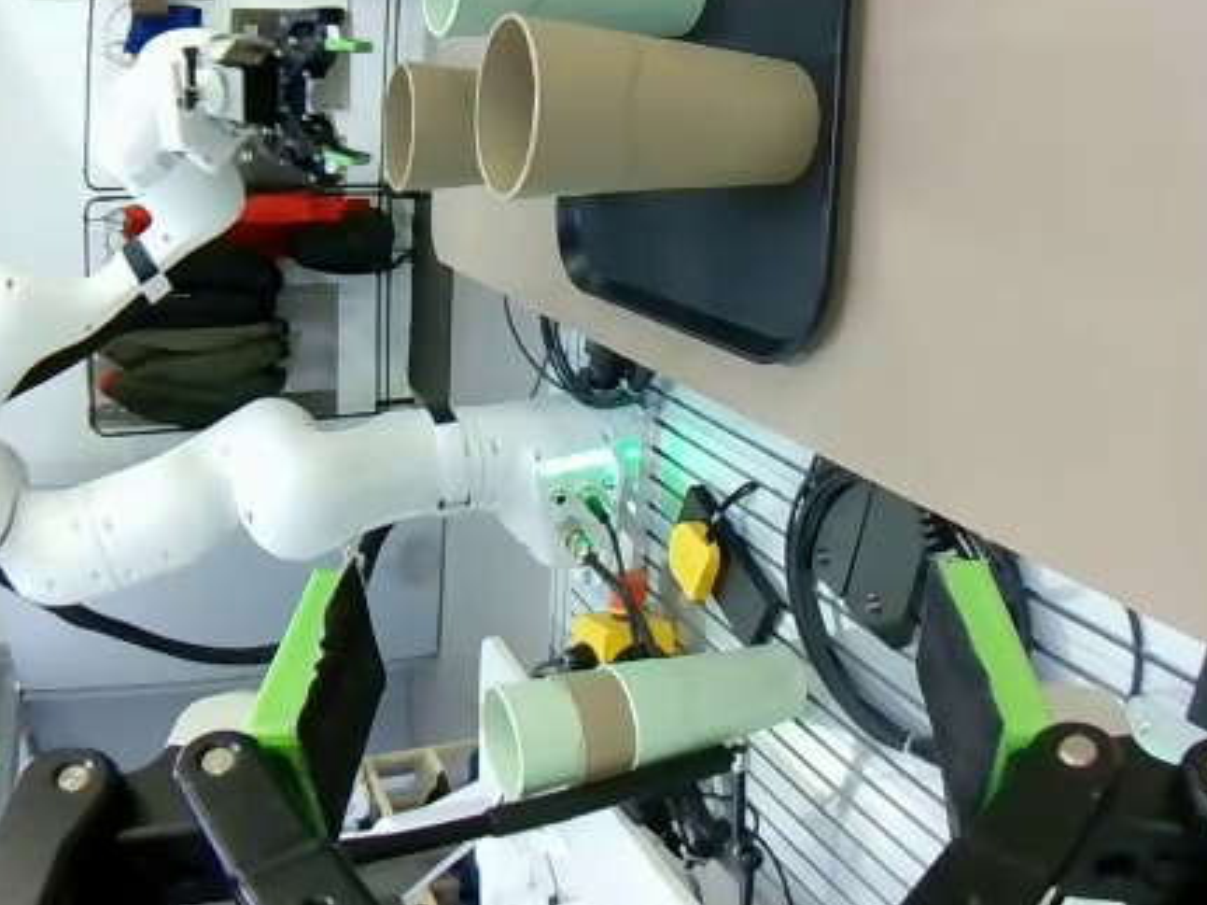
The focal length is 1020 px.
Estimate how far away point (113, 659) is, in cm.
410.5
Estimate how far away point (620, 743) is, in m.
0.69
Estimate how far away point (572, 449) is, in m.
1.01
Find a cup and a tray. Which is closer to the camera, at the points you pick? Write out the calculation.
Cup: at (581, 110), depth ≈ 43.3 cm
Tray: at (723, 264), depth ≈ 59.0 cm
Depths: 43.3 < 59.0
Closer: cup
